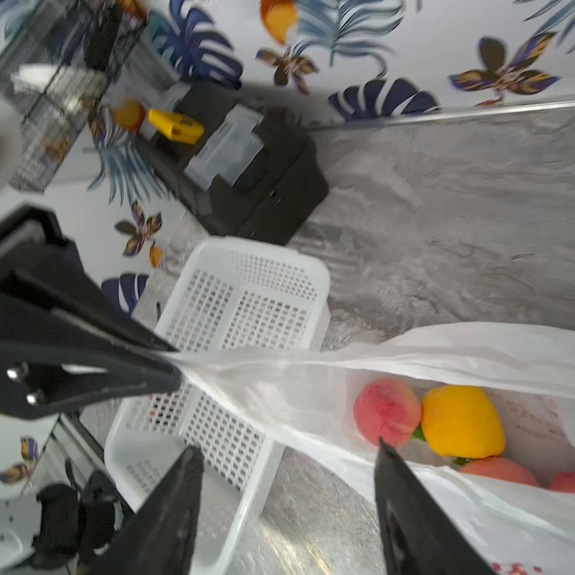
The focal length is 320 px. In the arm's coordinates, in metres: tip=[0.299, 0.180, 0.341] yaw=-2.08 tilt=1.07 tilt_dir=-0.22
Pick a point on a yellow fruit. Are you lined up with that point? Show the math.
Yellow fruit: at (461, 420)
Spot straight below the gripper: (432, 481)
Offset right in the image ≈ 0.042 m
Offset up in the image ≈ 0.048 m
Image right, in the arm's axes = (cos(yaw), sin(yaw)) = (cos(-2.08), sin(-2.08)) = (-0.487, -0.873)
Image up, in the arm's axes = (-sin(yaw), cos(yaw)) = (0.873, -0.487)
Move = offset right * image right + offset up * image up = 0.042 * (-0.487, -0.873) + 0.048 * (0.873, -0.487) = (0.021, -0.060) m
Target = tip + move = (0.299, 0.180) + (0.021, -0.060) = (0.320, 0.120) m
Distance to move = sqrt(0.021^2 + (-0.060)^2) = 0.064 m
Lined up (within 0.02 m)? 0.064 >= 0.02, so no
